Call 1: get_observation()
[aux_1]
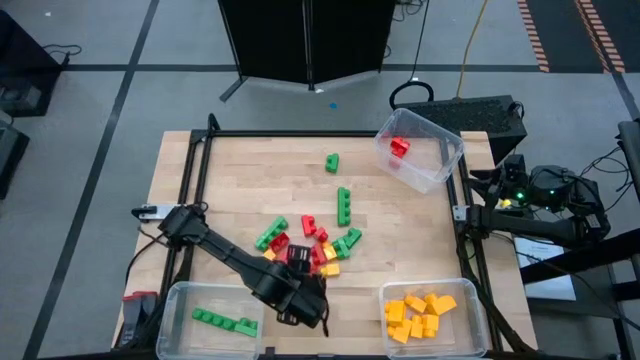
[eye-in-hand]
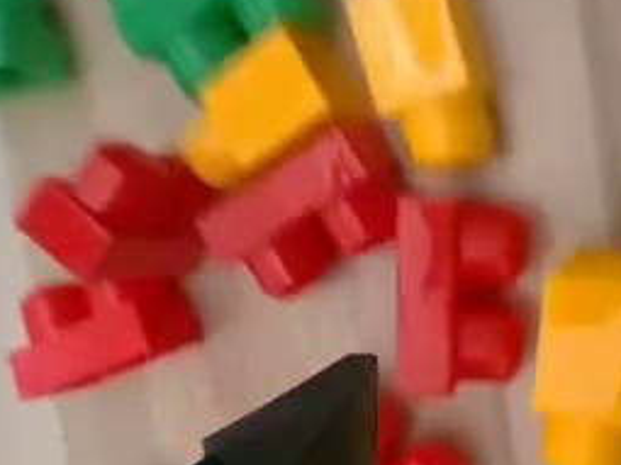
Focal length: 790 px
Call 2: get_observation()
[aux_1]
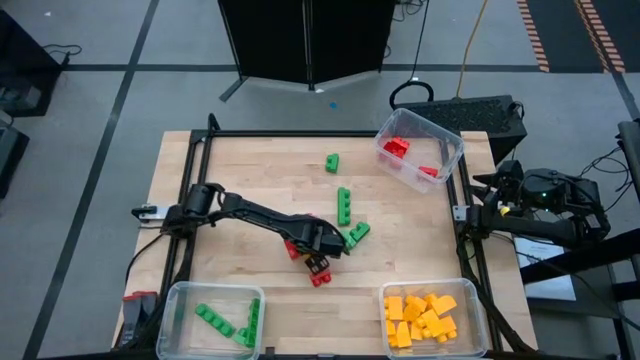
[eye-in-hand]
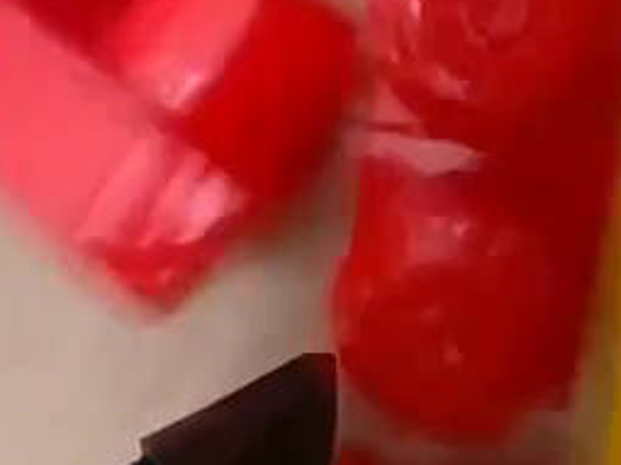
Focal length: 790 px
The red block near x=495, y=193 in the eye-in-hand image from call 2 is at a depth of nine centimetres.
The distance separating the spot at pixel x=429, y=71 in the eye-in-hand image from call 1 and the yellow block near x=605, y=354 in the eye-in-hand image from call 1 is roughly ten centimetres.
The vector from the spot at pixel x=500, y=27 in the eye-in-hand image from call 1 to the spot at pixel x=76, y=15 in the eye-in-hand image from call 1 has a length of seventeen centimetres.
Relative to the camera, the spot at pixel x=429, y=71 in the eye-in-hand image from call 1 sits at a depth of twenty-four centimetres.
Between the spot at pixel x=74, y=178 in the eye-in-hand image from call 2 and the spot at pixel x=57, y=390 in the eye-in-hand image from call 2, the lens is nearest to the spot at pixel x=74, y=178 in the eye-in-hand image from call 2.
